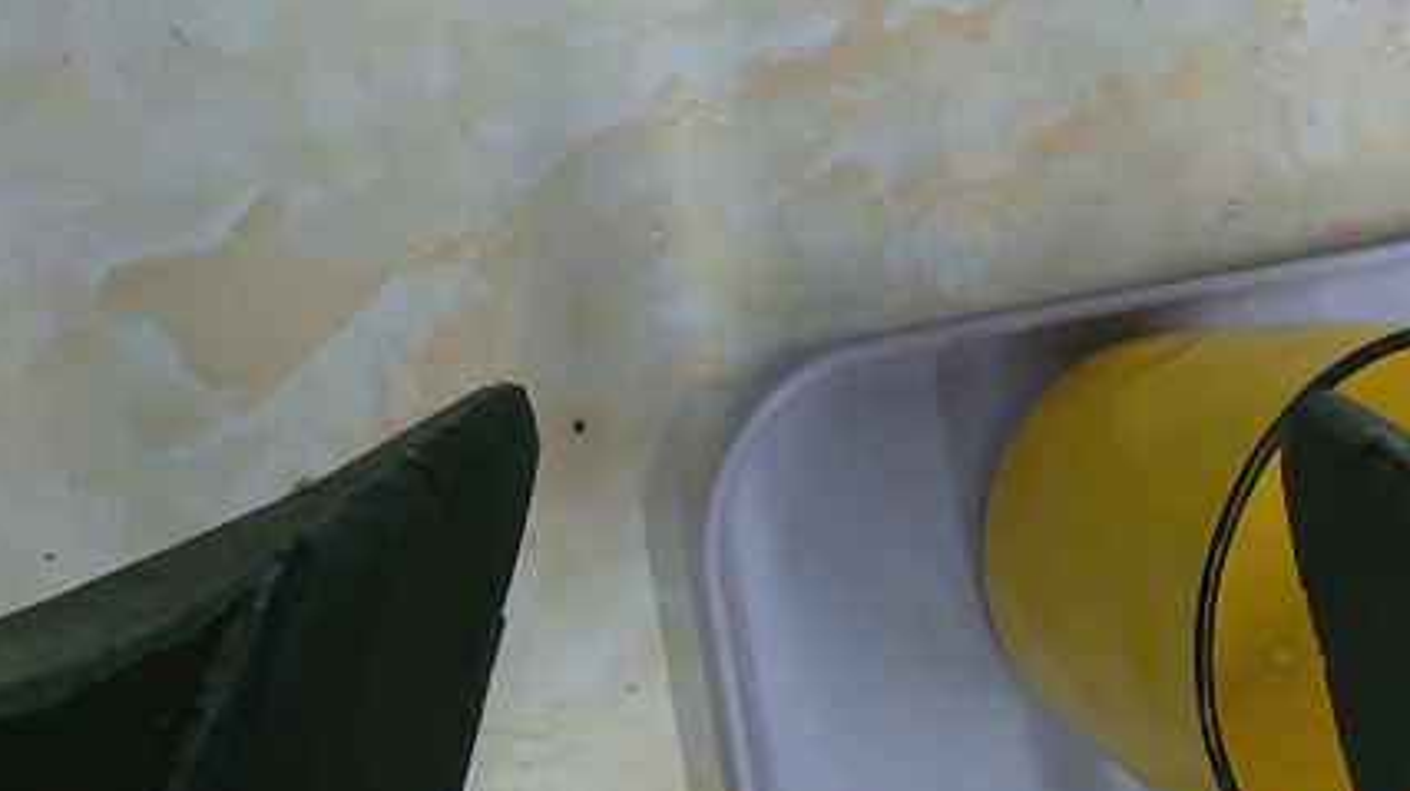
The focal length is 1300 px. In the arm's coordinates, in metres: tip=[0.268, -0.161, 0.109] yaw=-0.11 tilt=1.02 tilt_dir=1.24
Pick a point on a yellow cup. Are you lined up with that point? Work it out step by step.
Yellow cup: at (1143, 590)
Going straight down, the gripper lands at: (754, 418)
Gap right in the image ~ 0.044 m
Gap up in the image ~ -0.024 m
Image right, in the arm's axes = (cos(yaw), sin(yaw)) = (cos(-0.11), sin(-0.11)) = (0.994, -0.110)
Image up, in the arm's axes = (-sin(yaw), cos(yaw)) = (0.110, 0.994)
Move = gap right * image right + gap up * image up = 0.044 * (0.994, -0.110) + (-0.024) * (0.110, 0.994) = (0.041, -0.029) m
Target = tip + move = (0.268, -0.161) + (0.041, -0.029) = (0.309, -0.190) m
Length of the move = sqrt(0.041**2 + (-0.029)**2) = 0.050 m
Lined up (within 0.02 m)? 0.050 >= 0.02, so no
